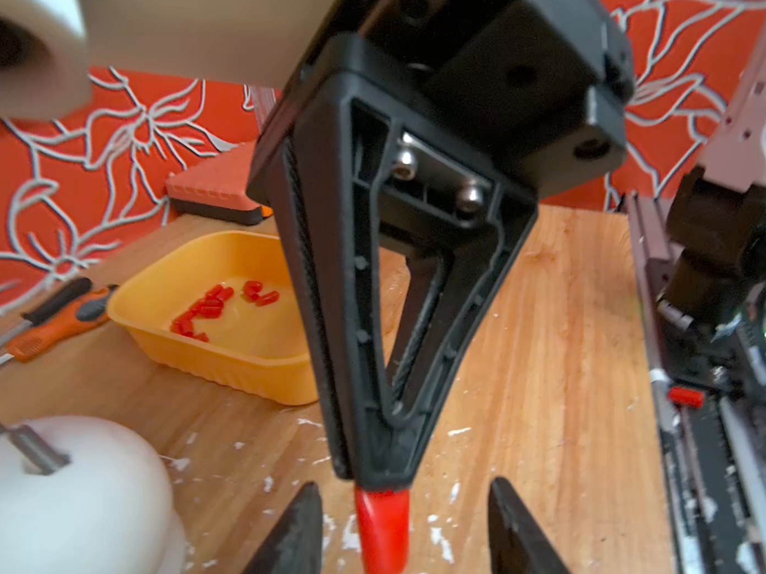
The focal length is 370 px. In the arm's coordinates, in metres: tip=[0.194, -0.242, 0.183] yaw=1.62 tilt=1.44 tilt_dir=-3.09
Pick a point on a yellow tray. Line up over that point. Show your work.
Yellow tray: pixel (254, 358)
Where the gripper would land: (399, 497)
Error right in the image ≈ -0.120 m
Error up in the image ≈ 0.161 m
Image right, in the arm's axes = (cos(yaw), sin(yaw)) = (cos(1.62), sin(1.62)) = (-0.049, 0.999)
Image up, in the arm's axes = (-sin(yaw), cos(yaw)) = (-0.999, -0.049)
Move = error right · image right + error up · image up = -0.120 · (-0.049, 0.999) + 0.161 · (-0.999, -0.049) = (-0.155, -0.128) m
Target = tip + move = (0.194, -0.242) + (-0.155, -0.128) = (0.039, -0.370) m
Distance to move = √((-0.155)² + (-0.128)²) = 0.201 m
Lined up before moving (within 0.02 m)? 0.201 ≥ 0.02, so no
